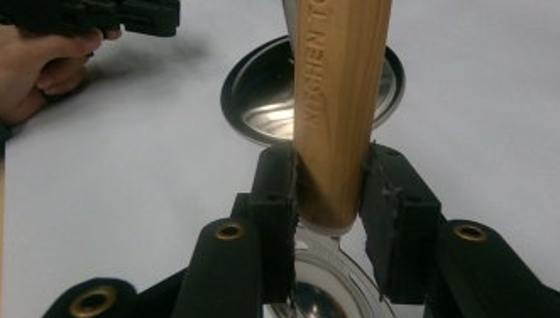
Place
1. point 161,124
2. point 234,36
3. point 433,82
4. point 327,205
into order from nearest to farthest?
1. point 327,205
2. point 433,82
3. point 161,124
4. point 234,36

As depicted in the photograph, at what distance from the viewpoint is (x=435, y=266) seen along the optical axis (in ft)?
0.238

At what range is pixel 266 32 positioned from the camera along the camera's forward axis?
1.175ft

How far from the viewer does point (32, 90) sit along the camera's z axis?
0.319m

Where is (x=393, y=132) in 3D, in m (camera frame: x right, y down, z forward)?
(0.077, -0.018, 0.248)

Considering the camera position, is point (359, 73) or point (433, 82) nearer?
point (359, 73)

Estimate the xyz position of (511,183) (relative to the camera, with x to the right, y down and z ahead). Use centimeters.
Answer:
(13.5, 1.4, 20.8)

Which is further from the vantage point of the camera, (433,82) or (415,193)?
(433,82)

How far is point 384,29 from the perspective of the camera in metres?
0.082

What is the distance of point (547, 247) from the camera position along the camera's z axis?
18.1cm

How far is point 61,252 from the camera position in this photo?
0.776 ft

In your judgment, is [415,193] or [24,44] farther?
[24,44]

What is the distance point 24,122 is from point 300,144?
336 mm

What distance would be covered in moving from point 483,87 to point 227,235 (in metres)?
0.253

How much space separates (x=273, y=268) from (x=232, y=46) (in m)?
0.308

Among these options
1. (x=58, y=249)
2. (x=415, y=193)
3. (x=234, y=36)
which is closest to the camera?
(x=415, y=193)

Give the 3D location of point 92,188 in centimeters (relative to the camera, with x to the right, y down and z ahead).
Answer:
(-13.5, 2.1, 26.8)

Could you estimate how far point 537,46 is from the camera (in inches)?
10.87

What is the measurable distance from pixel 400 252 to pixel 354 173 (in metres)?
0.025

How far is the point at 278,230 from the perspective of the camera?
7.7cm

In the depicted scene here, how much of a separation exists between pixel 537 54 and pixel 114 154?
13.04 inches

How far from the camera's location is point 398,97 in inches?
10.48

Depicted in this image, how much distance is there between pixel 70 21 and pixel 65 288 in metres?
0.186
